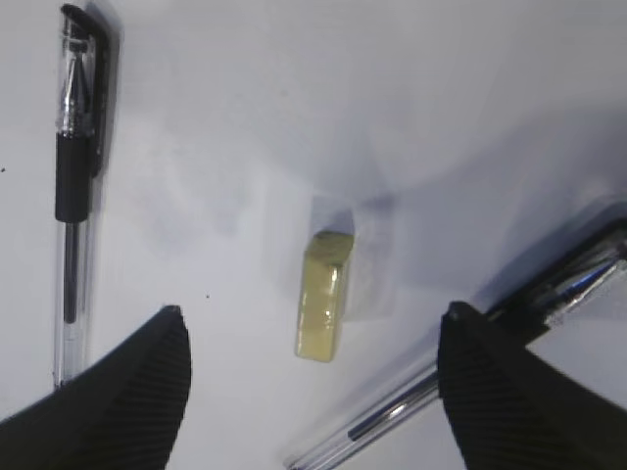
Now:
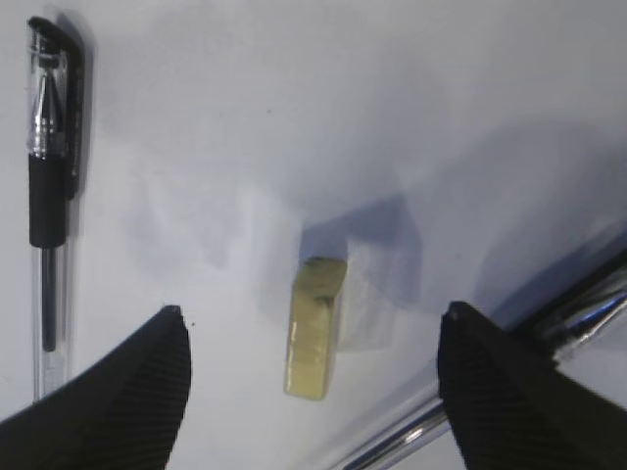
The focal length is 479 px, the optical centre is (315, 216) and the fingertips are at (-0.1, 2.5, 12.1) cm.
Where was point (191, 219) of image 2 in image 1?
[206, 195]
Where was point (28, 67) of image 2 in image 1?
[60, 50]
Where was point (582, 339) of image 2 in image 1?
[571, 304]
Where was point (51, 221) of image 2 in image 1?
[75, 197]
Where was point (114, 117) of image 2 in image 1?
[137, 99]
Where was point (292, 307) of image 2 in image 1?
[303, 275]
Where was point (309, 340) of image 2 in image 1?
[319, 305]
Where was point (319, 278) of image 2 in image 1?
[328, 249]
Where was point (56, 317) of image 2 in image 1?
[77, 290]
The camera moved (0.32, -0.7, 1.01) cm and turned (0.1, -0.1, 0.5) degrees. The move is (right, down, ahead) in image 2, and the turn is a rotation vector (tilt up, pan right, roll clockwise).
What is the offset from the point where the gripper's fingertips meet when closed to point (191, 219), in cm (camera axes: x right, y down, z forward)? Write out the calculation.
Match in image 1: (206, 195)
Lens distortion: small
Corrected for the turn = (206, 195) rotated by (-0.1, 0.1, -0.5) degrees = (207, 197)
Shift in y = 197 - 219 = -22 px
Pixels from centre = 197 - 216 = -19 px
Depth = (focal length * move down - pixels from centre * move ahead) / shift = (479 * (-0.7) - (-19) * 1.01) / (-22) = (-335.3 - (-19.19)) / (-22) = -316.11 / (-22) = 14.4 cm
Right of the camera = (x - centre x) * depth / focal length = (191 - 315) * 14.4 / 479 = -3.7 cm
Down from the camera = (y - centre y) * depth / focal length = (219 - 216) * 14.4 / 479 = 0.1 cm
From the fingertips = (right, down, depth) - fingertips = (-3.7, 0.1, 14.4) - (-0.1, 2.5, 12.1) = (-3.6, -2.4, 2.3) cm
Is that point where the fingertips would close? no
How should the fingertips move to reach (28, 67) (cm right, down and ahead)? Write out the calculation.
Match in image 1: (60, 50)
Lens distortion: small
Corrected for the turn = (60, 50) rotated by (-0.1, 0.1, -0.5) degrees = (60, 53)
Shift in x = 60 - 28 = 32 px
Pixels from centre = 60 - 315 = -255 px
Depth = (focal length * move right - pixels from centre * move ahead) / shift = (479 * 0.32 - (-255) * 1.01) / 32 = (153.28 - (-257.55)) / 32 = 410.83 / 32 = 12.8 cm
Right of the camera = (x - centre x) * depth / focal length = (28 - 315) * 12.8 / 479 = -7.7 cm
Down from the camera = (y - centre y) * depth / focal length = (67 - 216) * 12.8 / 479 = -4.0 cm
From the fingertips = (right, down, depth) - fingertips = (-7.7, -4.0, 12.8) - (-0.1, 2.5, 12.1) = (-7.6, -6.5, 0.7) cm
Is that point where the fingertips would close? no
